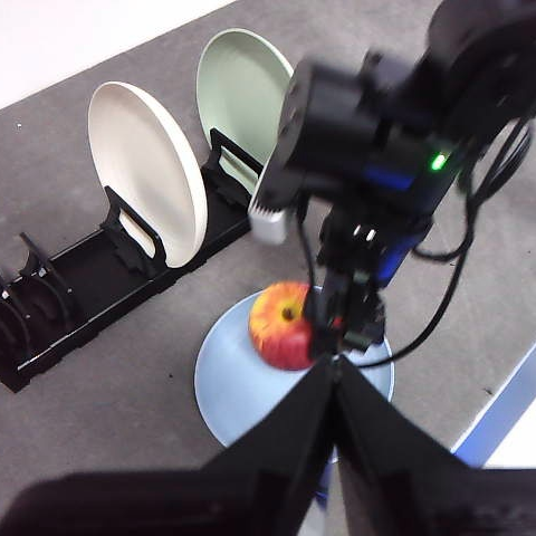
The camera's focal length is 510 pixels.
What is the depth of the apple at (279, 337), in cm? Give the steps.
Real size: about 9.0 cm
Endpoints: (278, 283), (281, 369)
Size in the image = sqrt((281 - 278)^2 + (369 - 283)^2) = 86 px
Depth = focal length * real size / size in the image = 510 * 9.0 / 86 = 53.4 cm
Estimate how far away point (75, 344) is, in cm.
53.9
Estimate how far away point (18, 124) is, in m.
0.741
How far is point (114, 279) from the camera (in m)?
0.591
